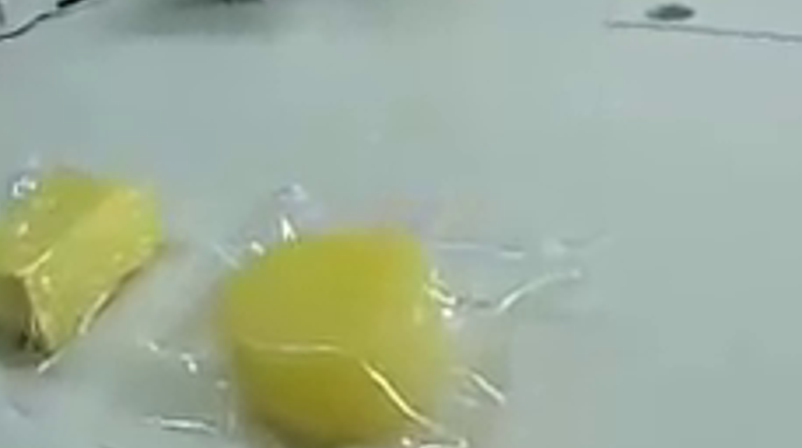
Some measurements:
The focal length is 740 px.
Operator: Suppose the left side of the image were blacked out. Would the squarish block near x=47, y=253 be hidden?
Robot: yes
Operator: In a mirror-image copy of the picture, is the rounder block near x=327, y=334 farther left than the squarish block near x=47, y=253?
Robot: yes
